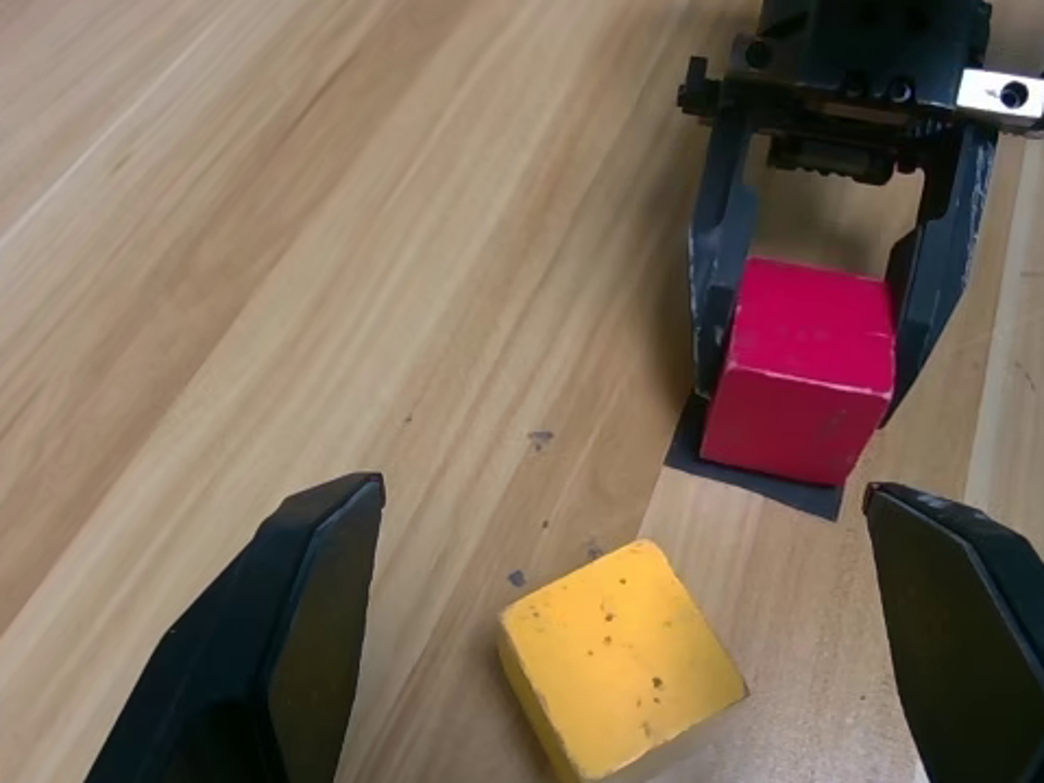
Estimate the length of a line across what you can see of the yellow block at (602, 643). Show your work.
Actual size ≈ 3.9 cm
Edges: (565, 577), (659, 744)
Apparent size = sqrt((659 - 565)^2 + (744 - 577)^2) = 192 px
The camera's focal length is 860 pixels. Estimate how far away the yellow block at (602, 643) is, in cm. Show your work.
Distance = focal length * actual size / apparent size = 860 * 3.9 / 192 = 17.5 cm
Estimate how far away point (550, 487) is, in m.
0.239
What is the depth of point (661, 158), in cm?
30.8
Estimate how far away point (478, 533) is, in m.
0.232
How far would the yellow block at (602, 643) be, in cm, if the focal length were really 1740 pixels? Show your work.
Distance = focal length * actual size / apparent size = 1740 * 3.9 / 192 = 35.3 cm
